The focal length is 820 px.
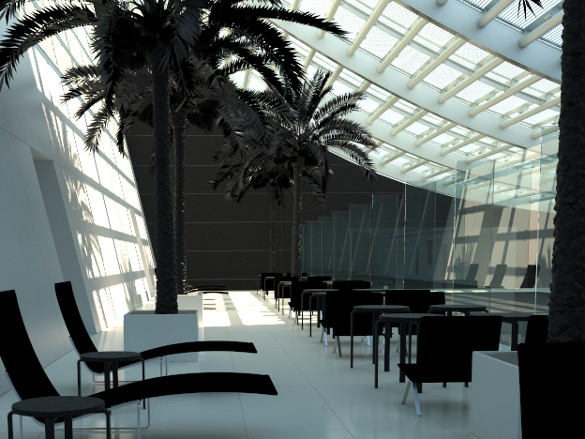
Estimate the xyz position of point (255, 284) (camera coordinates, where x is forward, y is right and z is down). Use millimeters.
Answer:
(36161, -1630, 2877)

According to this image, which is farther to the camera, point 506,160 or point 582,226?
point 506,160

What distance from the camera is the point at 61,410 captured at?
4.55 meters

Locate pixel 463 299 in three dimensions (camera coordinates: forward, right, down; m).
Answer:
(11.23, 2.31, 1.10)

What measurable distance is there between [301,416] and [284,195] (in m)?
29.6

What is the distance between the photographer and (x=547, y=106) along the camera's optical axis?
2117cm

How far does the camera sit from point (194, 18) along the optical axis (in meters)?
10.1

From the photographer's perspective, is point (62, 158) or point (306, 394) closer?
point (306, 394)

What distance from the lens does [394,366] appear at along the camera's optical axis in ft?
34.2

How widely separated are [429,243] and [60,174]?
6.99m

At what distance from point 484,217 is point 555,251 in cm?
525

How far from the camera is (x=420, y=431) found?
645 centimetres

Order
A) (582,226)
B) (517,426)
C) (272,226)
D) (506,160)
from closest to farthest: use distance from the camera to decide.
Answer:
(517,426) < (582,226) < (506,160) < (272,226)

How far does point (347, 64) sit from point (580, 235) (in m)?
18.6

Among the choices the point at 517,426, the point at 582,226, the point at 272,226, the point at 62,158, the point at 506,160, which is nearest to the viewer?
the point at 517,426

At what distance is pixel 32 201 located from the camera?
12.3 meters

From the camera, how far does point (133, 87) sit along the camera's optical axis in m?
15.8

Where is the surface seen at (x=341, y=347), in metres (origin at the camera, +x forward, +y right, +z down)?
(12.67, 0.77, 1.99)

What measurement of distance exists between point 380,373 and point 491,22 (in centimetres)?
1067

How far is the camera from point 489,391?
600 cm

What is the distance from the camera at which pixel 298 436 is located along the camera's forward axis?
6.20 meters

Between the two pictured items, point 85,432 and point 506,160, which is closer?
point 85,432

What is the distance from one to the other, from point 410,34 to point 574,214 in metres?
15.0
